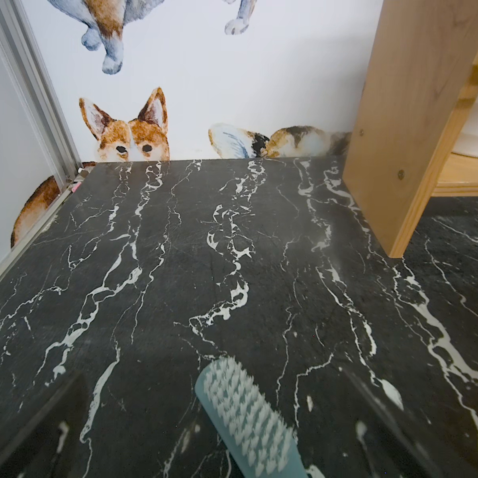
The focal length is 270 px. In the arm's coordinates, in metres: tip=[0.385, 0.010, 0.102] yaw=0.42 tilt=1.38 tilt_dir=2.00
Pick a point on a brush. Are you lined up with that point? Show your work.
Brush: at (259, 440)
Spot straight below the gripper: (221, 465)
Gap right in the image ≈ 0.022 m
Gap up in the image ≈ 0.009 m
Image right, in the arm's axes = (cos(yaw), sin(yaw)) = (cos(0.42), sin(0.42)) = (0.913, 0.408)
Image up, in the arm's axes = (-sin(yaw), cos(yaw)) = (-0.408, 0.913)
Move = gap right × image right + gap up × image up = 0.022 × (0.913, 0.408) + 0.009 × (-0.408, 0.913) = (0.016, 0.017) m
Target = tip + move = (0.385, 0.010) + (0.016, 0.017) = (0.401, 0.027) m
Distance to move = √(0.016² + 0.017²) = 0.023 m
Lined up (within 0.02 m)? 0.023 ≥ 0.02, so no
